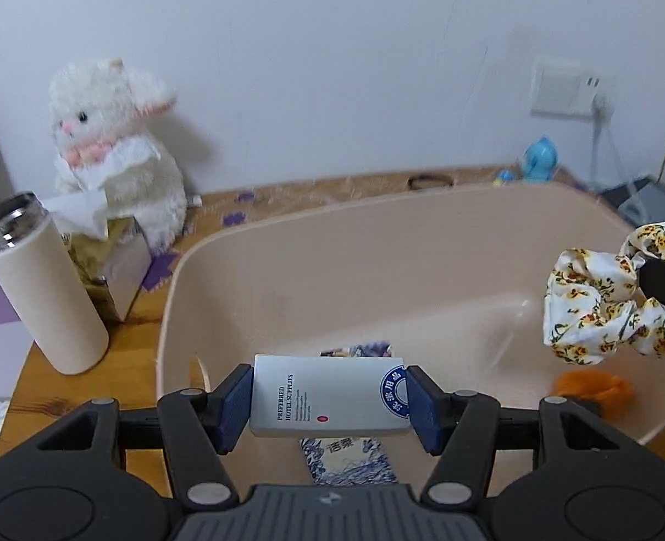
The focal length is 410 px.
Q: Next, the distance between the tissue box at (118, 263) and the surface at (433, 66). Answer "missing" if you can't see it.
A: 44.6 centimeters
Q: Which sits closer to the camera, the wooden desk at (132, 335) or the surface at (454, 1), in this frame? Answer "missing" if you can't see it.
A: the wooden desk at (132, 335)
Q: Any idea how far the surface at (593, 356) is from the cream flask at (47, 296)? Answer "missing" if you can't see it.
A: 34.9 centimeters
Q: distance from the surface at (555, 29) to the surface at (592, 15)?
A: 8.3 centimeters
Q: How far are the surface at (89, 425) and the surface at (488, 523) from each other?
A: 8.9 centimeters
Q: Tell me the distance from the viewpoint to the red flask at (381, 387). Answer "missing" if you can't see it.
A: missing
